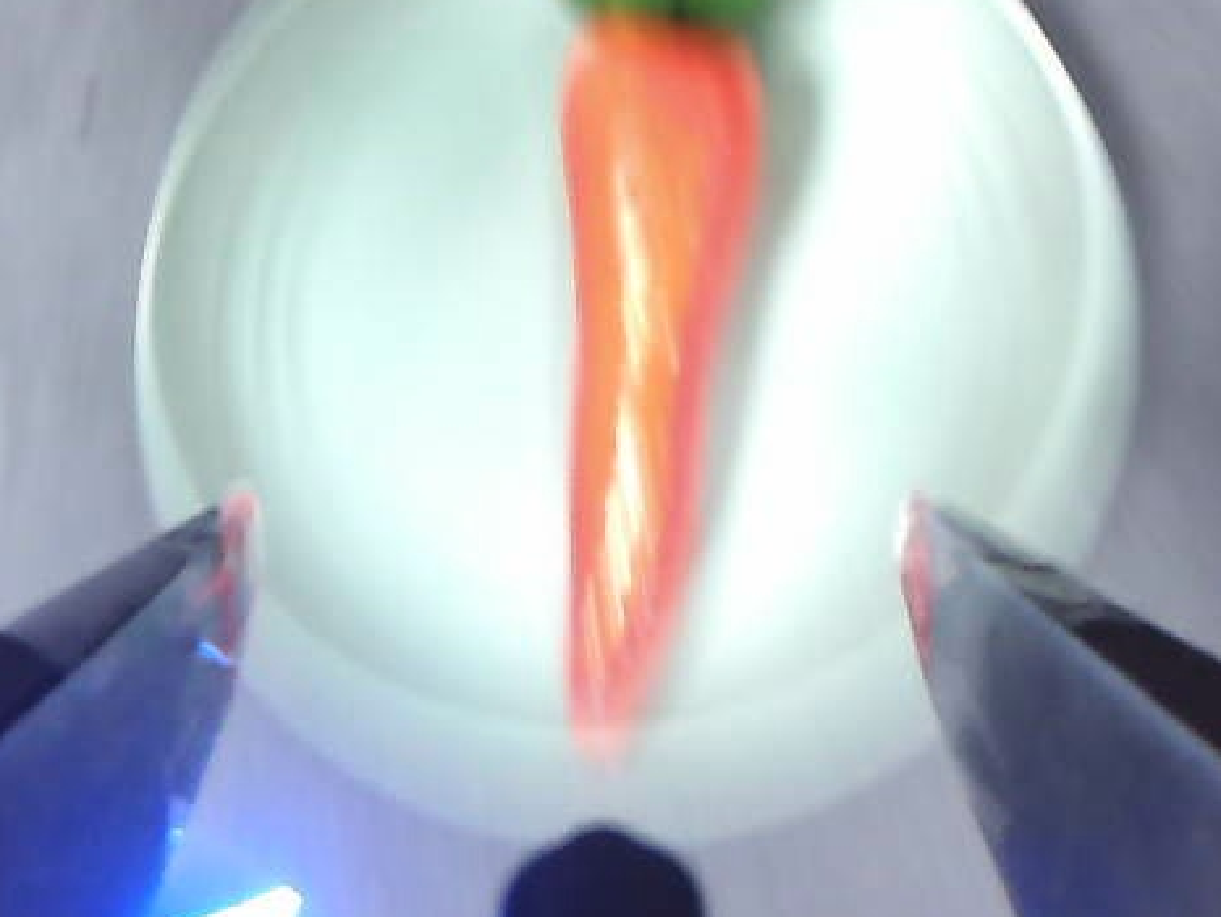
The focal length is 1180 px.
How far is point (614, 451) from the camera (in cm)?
22.9
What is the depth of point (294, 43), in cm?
29.4
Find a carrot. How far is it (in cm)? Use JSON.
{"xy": [656, 252], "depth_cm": 22.5}
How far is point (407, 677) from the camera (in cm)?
26.4
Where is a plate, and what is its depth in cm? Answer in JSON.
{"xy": [357, 302], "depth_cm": 27.9}
